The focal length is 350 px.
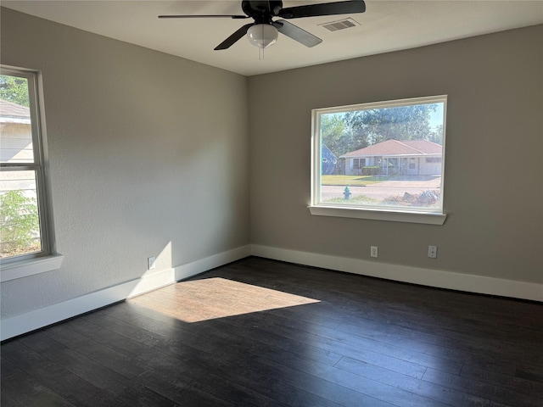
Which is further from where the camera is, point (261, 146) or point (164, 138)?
point (261, 146)

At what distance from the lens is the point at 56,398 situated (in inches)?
77.8

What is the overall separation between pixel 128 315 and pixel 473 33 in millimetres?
3977

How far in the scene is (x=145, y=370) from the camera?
7.27 feet

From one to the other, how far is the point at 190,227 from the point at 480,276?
310cm

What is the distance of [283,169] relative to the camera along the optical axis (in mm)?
4547

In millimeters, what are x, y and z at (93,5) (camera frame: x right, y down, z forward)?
(-1276, -1422, 2486)

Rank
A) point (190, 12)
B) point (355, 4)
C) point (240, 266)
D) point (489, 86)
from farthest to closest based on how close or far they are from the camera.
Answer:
point (240, 266) > point (489, 86) > point (190, 12) > point (355, 4)

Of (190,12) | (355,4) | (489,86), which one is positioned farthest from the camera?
(489,86)

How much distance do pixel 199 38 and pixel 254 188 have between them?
2.17m

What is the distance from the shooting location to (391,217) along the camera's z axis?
3799mm

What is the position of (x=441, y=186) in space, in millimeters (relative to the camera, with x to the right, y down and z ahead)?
(1733, -169, 3527)

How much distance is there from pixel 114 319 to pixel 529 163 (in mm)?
3883

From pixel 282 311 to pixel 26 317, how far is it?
6.75 feet

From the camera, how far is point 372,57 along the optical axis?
12.3 ft

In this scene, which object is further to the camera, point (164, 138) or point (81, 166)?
point (164, 138)

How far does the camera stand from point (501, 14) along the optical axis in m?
2.72

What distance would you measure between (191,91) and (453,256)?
3.32 metres

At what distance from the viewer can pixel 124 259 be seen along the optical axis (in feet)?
11.1

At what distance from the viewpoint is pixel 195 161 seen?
407 centimetres

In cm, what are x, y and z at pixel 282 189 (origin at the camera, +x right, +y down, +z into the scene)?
(14, -19, 460)

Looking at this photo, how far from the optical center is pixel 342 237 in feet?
13.7
